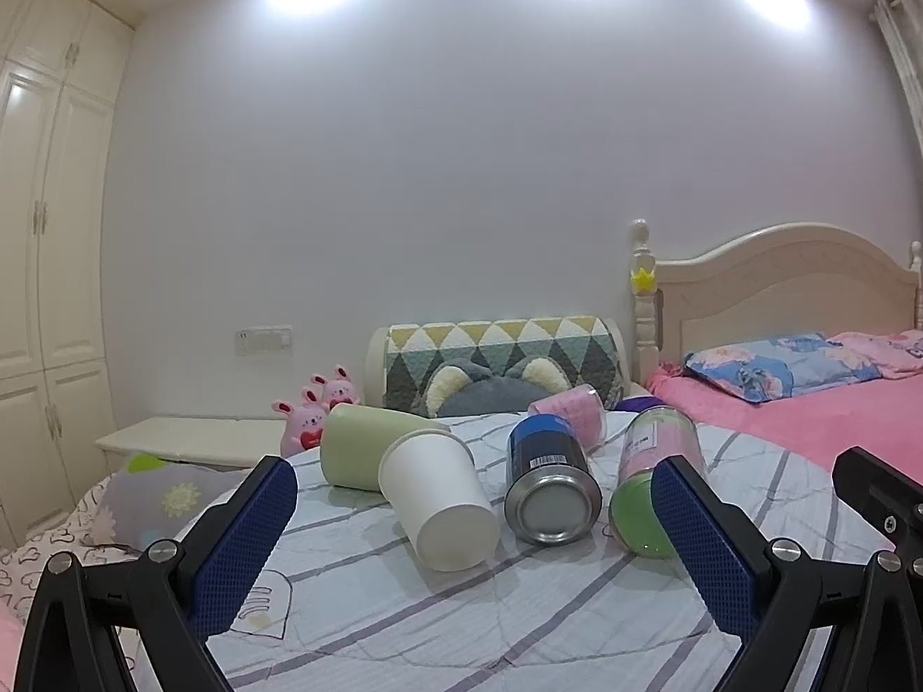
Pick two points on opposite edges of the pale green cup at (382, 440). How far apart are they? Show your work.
Real size ≈ 7.3 cm
Opposite edges: (374, 492), (388, 409)
Size in pixels = √((388 - 374)² + (492 - 409)²) = 84 px
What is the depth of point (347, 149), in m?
1.289
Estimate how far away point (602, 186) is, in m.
1.281
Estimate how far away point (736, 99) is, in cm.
122.1
